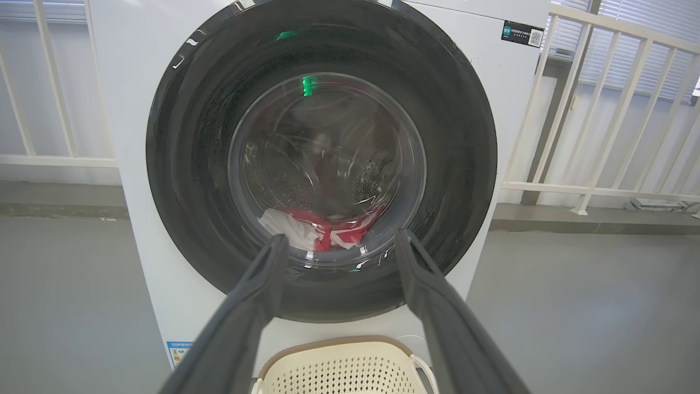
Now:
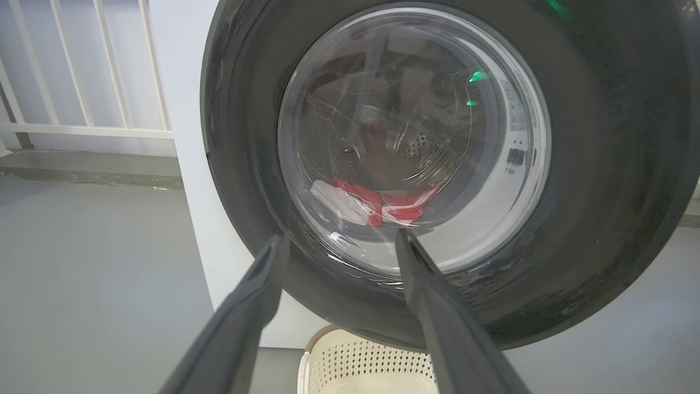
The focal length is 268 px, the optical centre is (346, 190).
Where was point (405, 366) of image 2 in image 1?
[361, 385]
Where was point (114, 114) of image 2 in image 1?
[58, 143]
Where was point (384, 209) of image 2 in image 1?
[332, 233]
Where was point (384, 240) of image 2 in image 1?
[333, 261]
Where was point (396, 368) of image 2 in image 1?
[352, 387]
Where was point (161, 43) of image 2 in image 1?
[112, 84]
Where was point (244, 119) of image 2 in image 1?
[193, 154]
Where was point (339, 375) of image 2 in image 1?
out of view
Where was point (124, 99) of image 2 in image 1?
[71, 127]
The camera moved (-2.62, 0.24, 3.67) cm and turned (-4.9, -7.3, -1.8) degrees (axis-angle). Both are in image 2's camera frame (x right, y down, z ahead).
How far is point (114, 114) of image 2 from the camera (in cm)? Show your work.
Match in image 1: (58, 143)
Lens distortion: too large to triangulate
Estimated depth: about 105.4 cm
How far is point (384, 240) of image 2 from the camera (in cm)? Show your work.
Match in image 1: (333, 261)
Lens distortion: small
With the camera's turn undone = (333, 261) rotated by (4.9, 7.3, 1.8) degrees = (365, 237)
Shift in x = 365 - 384 = -19 px
Pixels from centre = 365 - 346 = 19 px
Depth = (focal length * move right - pixels from centre * move ahead) / shift = (268 * (-2.62) - 19 * 3.67) / (-19) = (-702.16 - 69.73) / (-19) = -771.89 / (-19) = 40.6 cm
